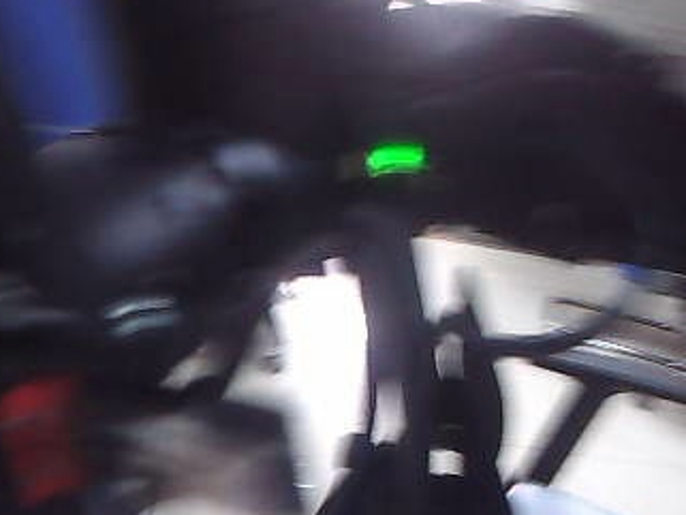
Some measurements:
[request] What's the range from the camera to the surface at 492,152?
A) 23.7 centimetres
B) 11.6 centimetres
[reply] A
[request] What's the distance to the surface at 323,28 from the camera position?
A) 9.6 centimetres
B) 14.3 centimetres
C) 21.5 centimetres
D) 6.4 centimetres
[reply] C
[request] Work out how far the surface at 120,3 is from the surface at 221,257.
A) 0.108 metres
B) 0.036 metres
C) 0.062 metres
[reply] C
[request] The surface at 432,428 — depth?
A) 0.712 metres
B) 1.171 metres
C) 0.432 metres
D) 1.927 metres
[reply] B
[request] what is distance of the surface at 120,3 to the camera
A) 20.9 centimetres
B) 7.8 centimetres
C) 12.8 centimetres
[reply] A
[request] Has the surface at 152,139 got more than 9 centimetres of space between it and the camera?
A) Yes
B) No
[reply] A
